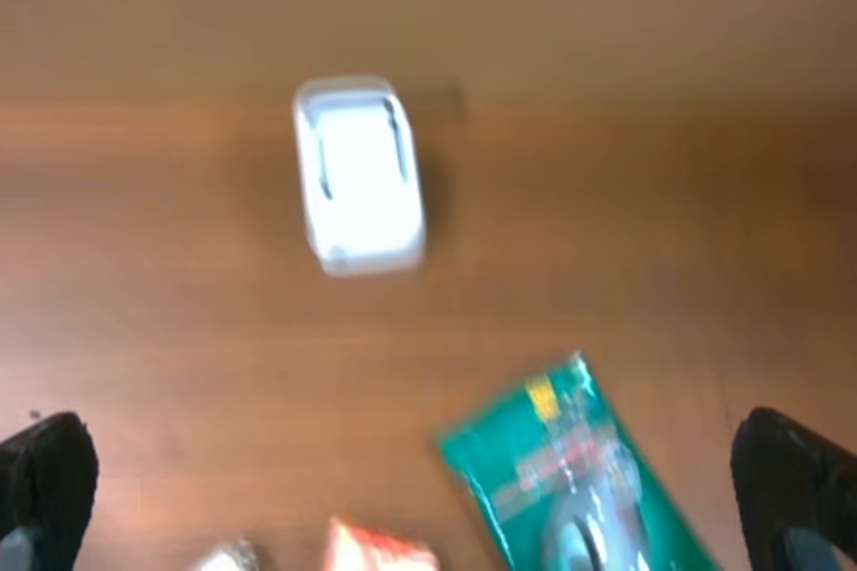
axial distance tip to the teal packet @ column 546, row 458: 27.3 cm
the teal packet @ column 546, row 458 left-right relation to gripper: Right
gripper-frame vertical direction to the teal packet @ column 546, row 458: Down
